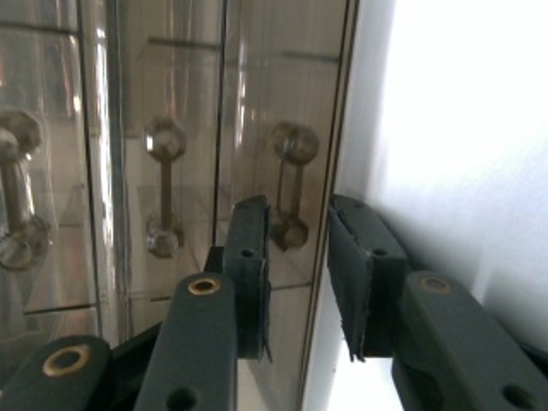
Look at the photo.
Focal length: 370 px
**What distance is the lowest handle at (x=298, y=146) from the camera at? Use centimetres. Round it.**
9 centimeters

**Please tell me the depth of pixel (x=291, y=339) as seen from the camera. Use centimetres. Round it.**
12 centimeters

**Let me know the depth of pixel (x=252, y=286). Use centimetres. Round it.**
7 centimeters

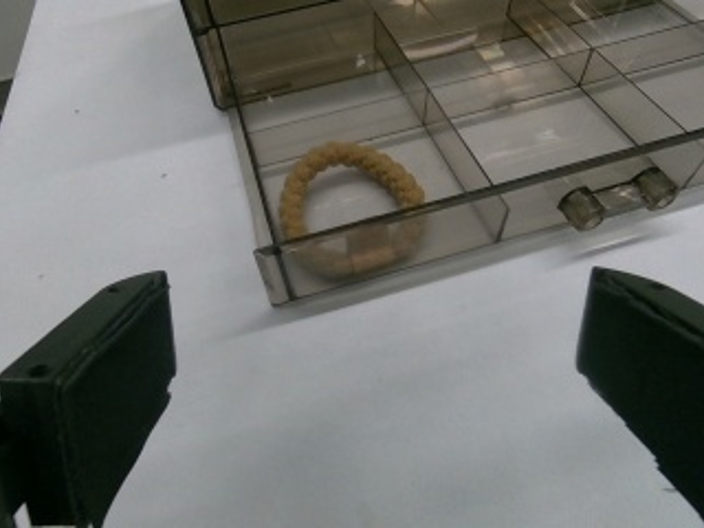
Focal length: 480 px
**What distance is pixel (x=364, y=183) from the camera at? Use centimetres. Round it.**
19 centimeters

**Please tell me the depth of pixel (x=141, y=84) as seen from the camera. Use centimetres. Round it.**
24 centimeters

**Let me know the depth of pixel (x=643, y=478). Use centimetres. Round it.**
12 centimeters

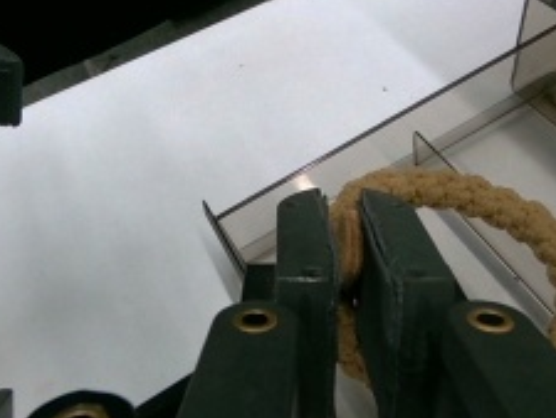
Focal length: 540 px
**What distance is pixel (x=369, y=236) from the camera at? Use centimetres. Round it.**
8 centimeters

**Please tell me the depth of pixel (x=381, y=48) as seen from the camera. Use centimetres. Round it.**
21 centimeters

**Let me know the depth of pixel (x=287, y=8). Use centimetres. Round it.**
24 centimeters

